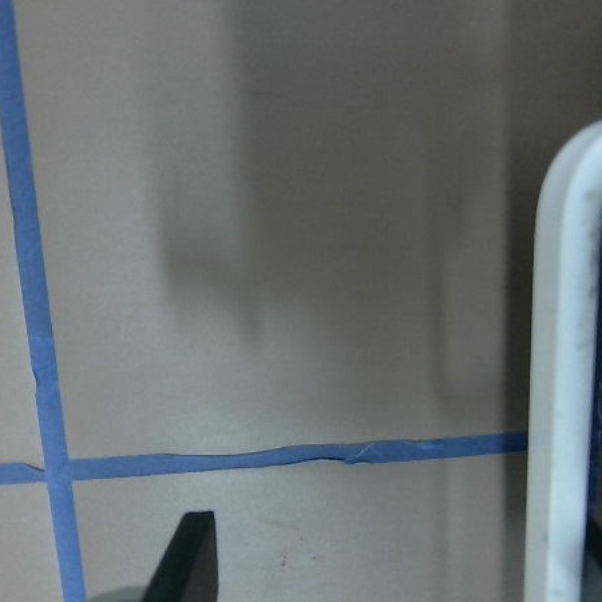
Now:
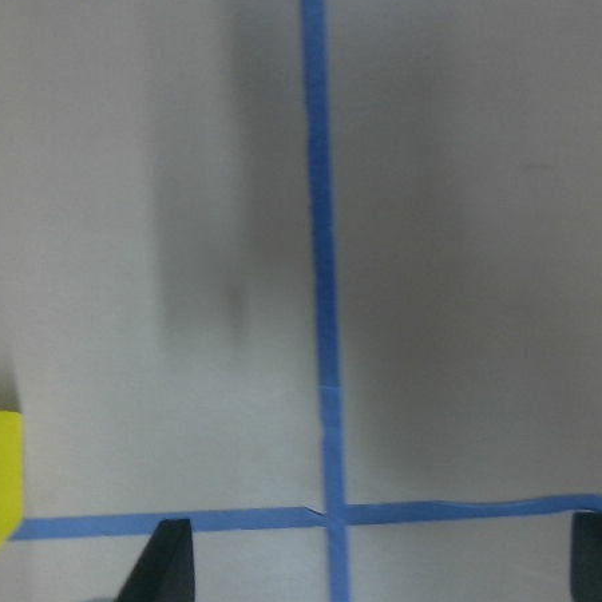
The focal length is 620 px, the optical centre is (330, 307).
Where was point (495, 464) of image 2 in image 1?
[230, 416]
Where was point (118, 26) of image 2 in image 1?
out of view
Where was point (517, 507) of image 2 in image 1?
[255, 459]
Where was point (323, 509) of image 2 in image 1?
[43, 464]
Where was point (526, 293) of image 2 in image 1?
[255, 234]
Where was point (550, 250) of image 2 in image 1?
[280, 187]
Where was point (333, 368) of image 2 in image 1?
[41, 316]
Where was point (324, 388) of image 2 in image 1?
[33, 337]
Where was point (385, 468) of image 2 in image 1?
[110, 422]
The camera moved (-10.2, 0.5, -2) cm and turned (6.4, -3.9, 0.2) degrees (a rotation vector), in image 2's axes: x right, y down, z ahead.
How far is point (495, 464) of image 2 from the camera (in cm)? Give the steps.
Same point in image 1: (230, 416)
Lens distortion: small
Corrected for the turn = (230, 416) rotated by (-6.4, 3.9, -0.2) degrees = (271, 488)
Shift in x = 271 − 495 = -224 px
Pixels from centre = 271 − 330 = -59 px
Depth = (focal length × move right − pixels from centre × move ahead) ÷ shift = (620 × (-10.2) − (-59) × (-2)) ÷ (-224) = (-6324 − 118) ÷ (-224) = -6442 ÷ (-224) = 28.8 cm
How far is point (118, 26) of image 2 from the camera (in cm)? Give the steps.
Same point in image 1: out of view, so can't triangulate
Estimated depth ≈ 25.8 cm
